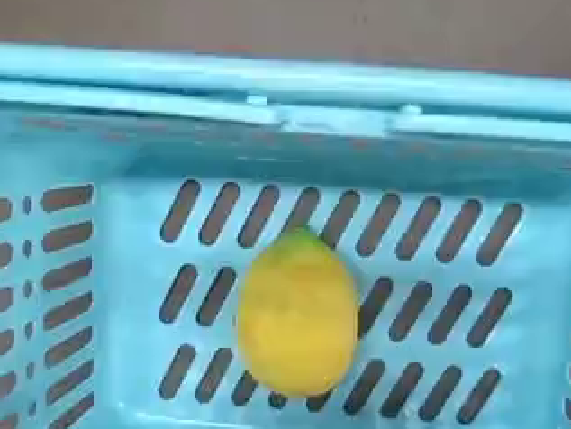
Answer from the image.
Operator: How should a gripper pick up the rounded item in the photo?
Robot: Close gently around its sides so it doesn't get squashed or roll away.
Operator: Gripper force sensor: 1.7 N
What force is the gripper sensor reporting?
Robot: The gripper force sensor reports 1.7 N.
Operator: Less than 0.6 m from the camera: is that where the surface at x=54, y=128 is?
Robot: yes
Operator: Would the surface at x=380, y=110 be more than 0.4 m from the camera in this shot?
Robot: no
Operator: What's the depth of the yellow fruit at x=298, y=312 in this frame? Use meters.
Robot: roughly 0.334 m
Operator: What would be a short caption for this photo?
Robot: Lemon in a plastic basket
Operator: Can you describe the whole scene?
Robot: A yellow, lemon-like fruit with a green tip is in a light blue plastic basket. The basket has rows of slanted slots, and a plain brownish surface shows beyond its rim.
